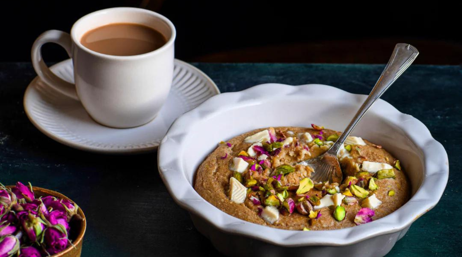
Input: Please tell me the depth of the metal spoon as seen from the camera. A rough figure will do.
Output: 61 cm
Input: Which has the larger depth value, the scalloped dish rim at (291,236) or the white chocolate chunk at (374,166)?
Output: the white chocolate chunk
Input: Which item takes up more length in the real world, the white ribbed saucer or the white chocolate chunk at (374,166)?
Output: the white ribbed saucer
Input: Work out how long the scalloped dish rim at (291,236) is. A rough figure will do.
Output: 18 cm
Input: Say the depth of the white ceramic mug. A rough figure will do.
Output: 63 cm
